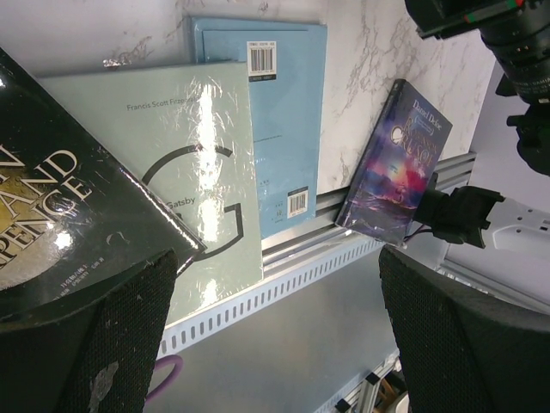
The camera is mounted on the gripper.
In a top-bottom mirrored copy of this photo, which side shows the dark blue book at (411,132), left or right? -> right
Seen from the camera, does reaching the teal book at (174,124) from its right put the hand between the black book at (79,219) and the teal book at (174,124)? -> no
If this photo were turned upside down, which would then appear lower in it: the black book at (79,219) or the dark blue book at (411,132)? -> the dark blue book
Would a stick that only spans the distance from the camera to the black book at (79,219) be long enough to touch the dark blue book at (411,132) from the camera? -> no
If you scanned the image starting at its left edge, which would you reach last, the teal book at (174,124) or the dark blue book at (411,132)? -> the dark blue book
